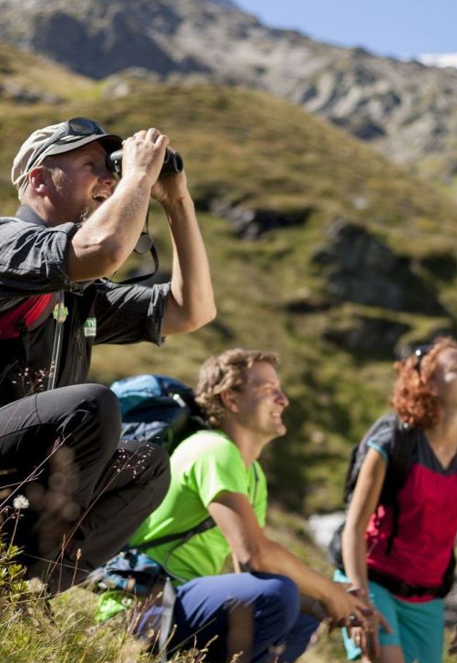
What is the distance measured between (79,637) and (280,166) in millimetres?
69224

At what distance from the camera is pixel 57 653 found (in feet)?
9.15

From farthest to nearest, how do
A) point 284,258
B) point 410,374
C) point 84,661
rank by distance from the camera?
1. point 284,258
2. point 410,374
3. point 84,661

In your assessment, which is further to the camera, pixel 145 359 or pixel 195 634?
pixel 145 359

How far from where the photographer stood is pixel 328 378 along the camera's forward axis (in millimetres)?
42067

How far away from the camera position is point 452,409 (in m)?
5.25

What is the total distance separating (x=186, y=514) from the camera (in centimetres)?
428

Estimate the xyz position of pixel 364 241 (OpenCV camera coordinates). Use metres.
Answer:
(8.43, -5.55, 54.32)

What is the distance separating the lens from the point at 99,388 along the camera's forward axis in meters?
3.13

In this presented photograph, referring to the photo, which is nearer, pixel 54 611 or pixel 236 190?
pixel 54 611

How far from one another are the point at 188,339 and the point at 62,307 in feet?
117

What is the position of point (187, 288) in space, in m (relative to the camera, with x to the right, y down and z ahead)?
(-0.19, -0.20, 4.06)

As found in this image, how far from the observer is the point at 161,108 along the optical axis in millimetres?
78050

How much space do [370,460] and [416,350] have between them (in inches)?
38.1

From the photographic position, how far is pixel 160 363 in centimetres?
3266

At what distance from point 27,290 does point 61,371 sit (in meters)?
0.62

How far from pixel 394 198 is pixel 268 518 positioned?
56827mm

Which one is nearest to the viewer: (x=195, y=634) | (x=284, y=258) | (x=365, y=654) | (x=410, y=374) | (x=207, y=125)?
(x=195, y=634)

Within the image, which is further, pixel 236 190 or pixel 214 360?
pixel 236 190

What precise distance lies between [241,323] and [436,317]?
44.9 ft

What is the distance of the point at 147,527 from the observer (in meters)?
4.37

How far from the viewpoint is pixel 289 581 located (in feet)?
12.9

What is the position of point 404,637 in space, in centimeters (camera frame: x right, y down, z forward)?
(101, 176, 497)
